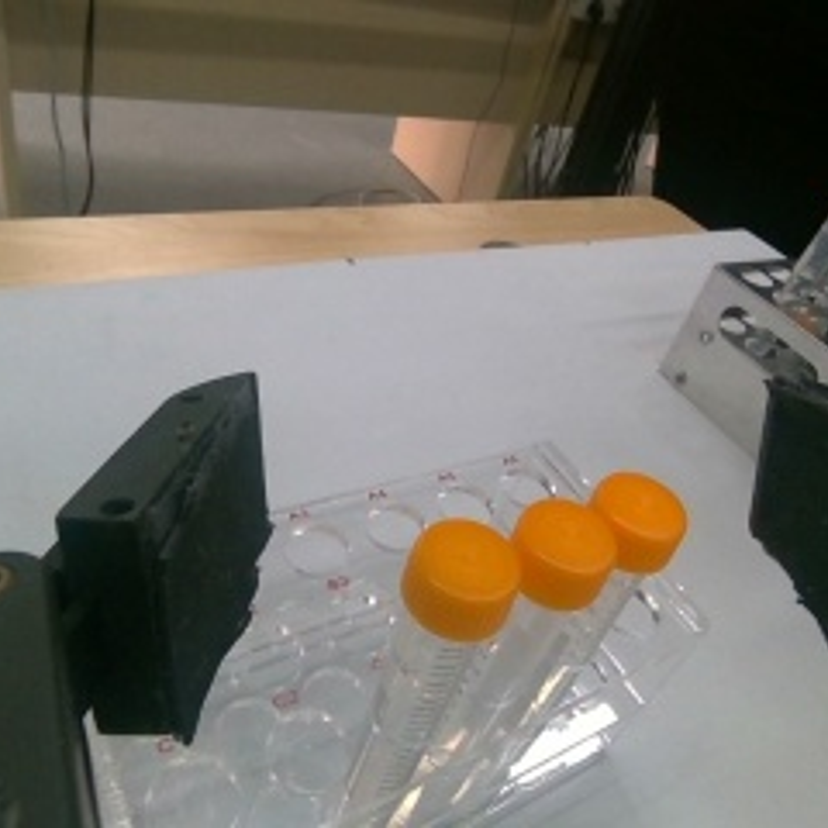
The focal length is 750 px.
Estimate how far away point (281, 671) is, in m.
0.167
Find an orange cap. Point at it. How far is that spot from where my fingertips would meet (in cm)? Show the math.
Where the fingertips would meet: pixel (500, 427), depth ~ 11.2 cm
Orange cap: pixel (464, 570), depth ~ 13.5 cm
Forward = object depth - fingertip depth = 13.5 - 11.2 = 2.3 cm
Right of the fingertips ~ -0.4 cm
Down from the fingertips ~ 2.6 cm
Straight-line distance = sqrt(forward**2 + right**2 + down**2) = sqrt(2.3**2 + (-0.4)**2 + 2.6**2) = 3.5 cm
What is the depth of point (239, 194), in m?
1.964
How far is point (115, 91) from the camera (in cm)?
137.5
